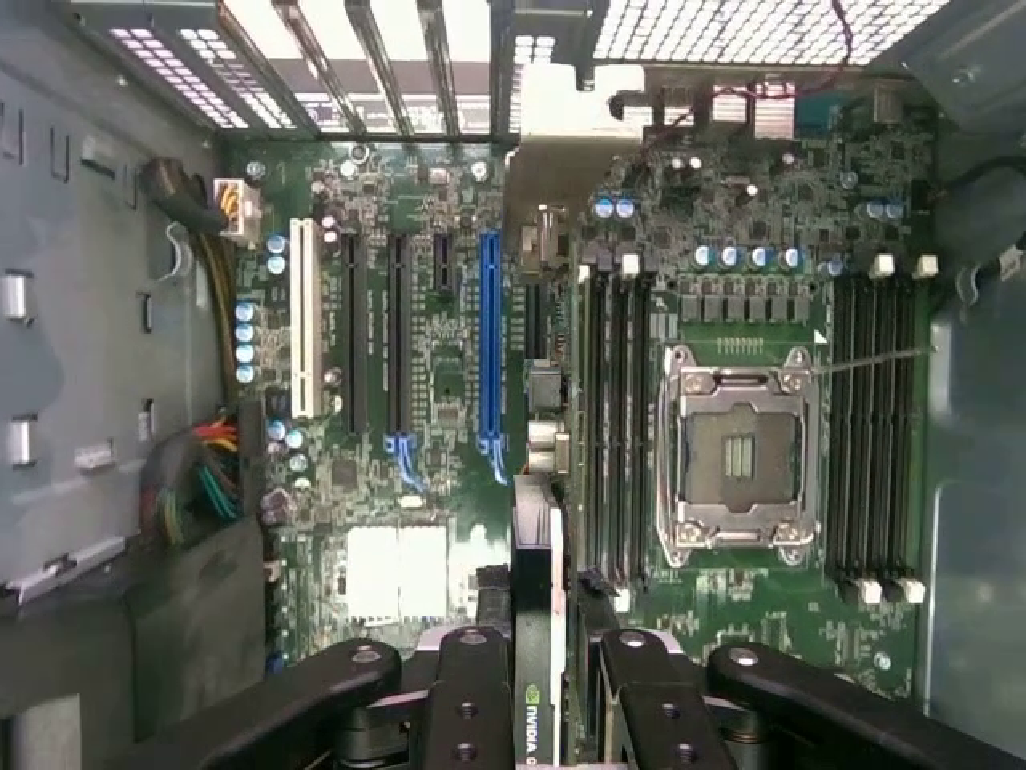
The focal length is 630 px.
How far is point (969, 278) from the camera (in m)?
0.271
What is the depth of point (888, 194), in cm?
29.1
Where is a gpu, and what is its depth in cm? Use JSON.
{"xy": [541, 674], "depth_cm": 12.9}
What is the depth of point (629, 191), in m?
0.286
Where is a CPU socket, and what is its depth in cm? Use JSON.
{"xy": [733, 457], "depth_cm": 29.2}
